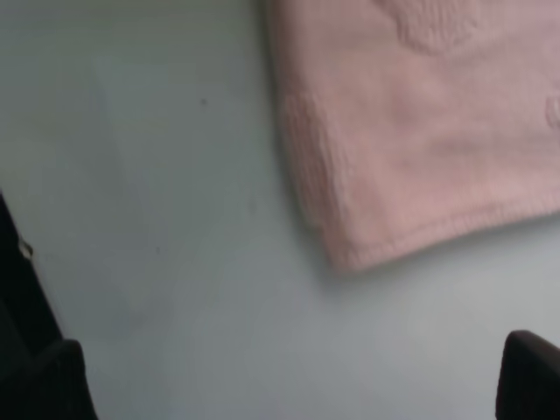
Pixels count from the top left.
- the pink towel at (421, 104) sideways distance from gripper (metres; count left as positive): -0.039
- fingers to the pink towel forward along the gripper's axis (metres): 0.054
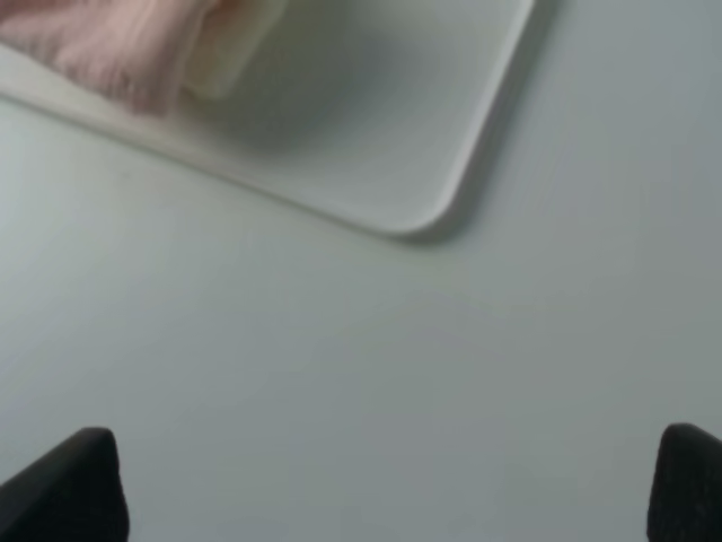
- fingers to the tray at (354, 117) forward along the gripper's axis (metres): 0.294
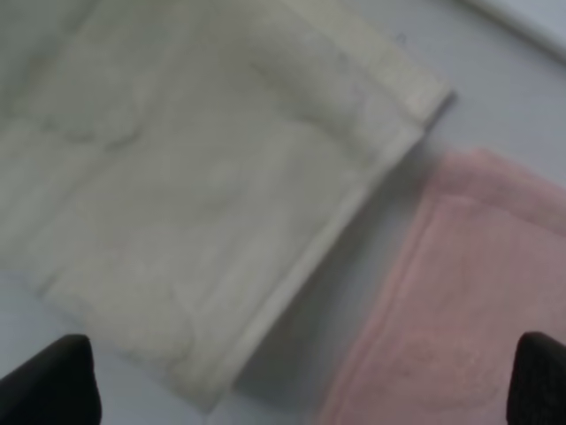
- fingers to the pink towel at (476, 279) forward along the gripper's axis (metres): 0.060
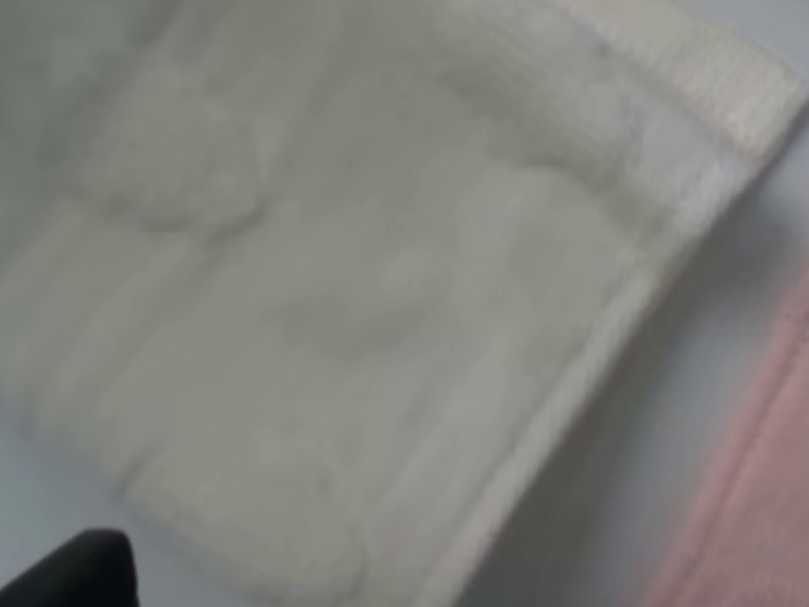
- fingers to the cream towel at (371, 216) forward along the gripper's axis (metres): 0.076
